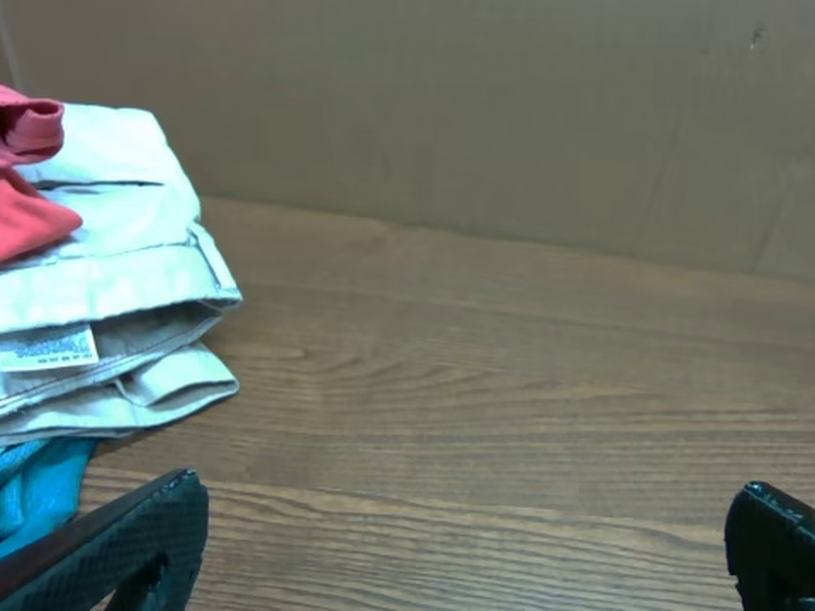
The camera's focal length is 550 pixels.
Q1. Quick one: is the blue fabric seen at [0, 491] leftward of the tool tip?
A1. Yes

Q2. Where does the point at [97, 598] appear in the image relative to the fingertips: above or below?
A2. Below

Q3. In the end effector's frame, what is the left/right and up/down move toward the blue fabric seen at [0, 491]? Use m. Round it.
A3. Left: 0.21 meters, down: 0.11 meters

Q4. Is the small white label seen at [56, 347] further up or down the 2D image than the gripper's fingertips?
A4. Up

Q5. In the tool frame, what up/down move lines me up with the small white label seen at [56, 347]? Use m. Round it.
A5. Down: 0.06 meters

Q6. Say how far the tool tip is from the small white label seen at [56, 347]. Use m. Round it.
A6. 0.25 meters

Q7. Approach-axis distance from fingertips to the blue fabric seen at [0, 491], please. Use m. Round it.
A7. 0.11 meters

